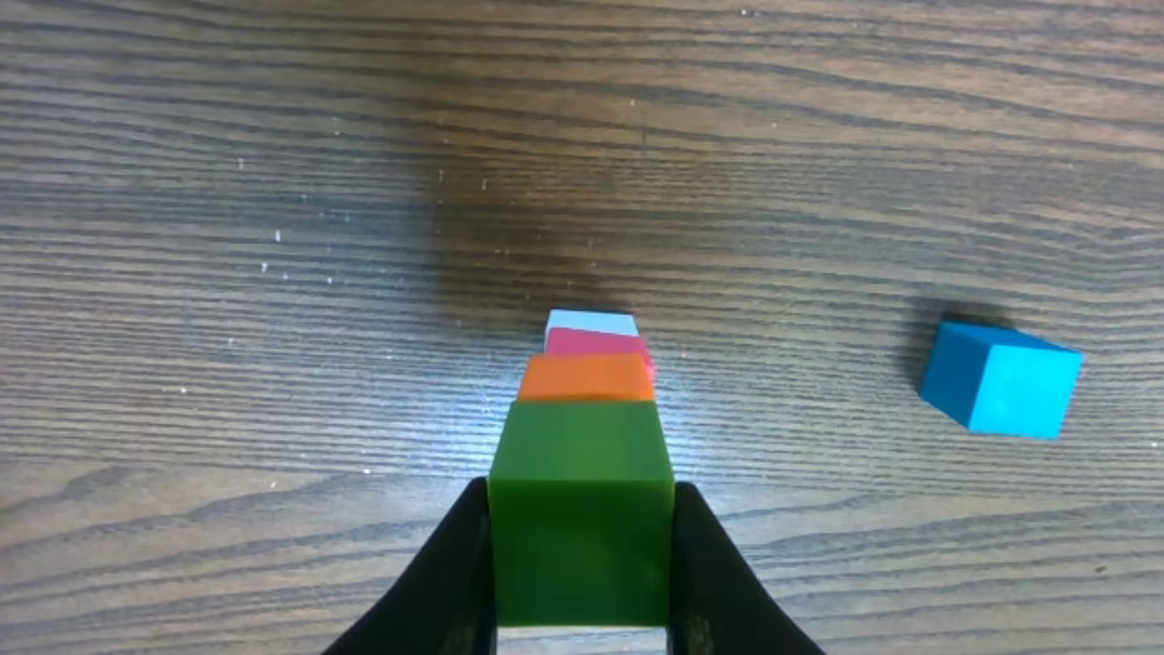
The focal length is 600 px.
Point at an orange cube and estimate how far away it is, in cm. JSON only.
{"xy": [584, 377], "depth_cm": 12.0}
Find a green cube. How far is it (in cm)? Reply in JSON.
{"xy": [582, 475], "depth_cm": 8.3}
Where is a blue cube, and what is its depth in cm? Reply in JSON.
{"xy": [1001, 379], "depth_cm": 16.3}
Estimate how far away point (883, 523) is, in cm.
20.3
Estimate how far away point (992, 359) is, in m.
0.162
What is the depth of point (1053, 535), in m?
0.204
